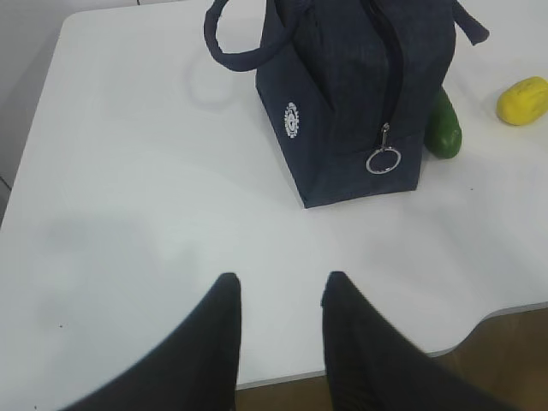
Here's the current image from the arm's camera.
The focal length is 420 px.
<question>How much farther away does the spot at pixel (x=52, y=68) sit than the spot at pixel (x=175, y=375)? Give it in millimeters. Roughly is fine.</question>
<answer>548</answer>
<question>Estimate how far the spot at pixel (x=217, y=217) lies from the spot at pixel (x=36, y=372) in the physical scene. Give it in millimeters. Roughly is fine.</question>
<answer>209</answer>
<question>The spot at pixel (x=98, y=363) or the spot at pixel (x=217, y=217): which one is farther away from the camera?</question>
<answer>spot at pixel (x=217, y=217)</answer>
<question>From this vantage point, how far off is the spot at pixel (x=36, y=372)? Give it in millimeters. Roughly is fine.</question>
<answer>362</answer>
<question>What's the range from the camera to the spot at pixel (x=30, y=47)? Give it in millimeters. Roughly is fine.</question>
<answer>678</answer>
